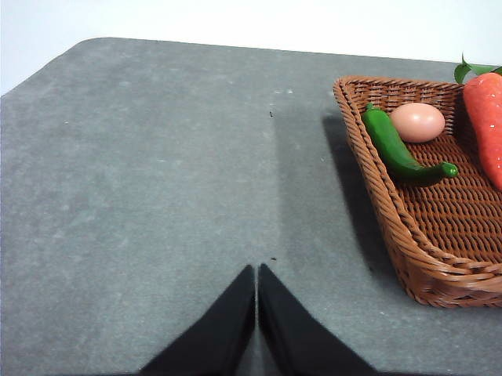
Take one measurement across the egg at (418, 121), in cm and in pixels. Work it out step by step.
True span ≈ 4.5 cm
Endpoints: (412, 102), (425, 142)
Span in pixels = √((425 − 412)² + (142 − 102)²) = 42 px
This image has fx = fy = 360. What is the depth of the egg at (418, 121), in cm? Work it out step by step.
Distance = focal length × true span ÷ span in pixels = 360 × 4.5 ÷ 42 = 38.6 cm
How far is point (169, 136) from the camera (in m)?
0.395
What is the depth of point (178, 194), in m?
0.318
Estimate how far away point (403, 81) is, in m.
0.418
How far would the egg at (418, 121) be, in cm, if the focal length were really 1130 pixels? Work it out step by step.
Distance = focal length × true span ÷ span in pixels = 1130 × 4.5 ÷ 42 = 121.1 cm
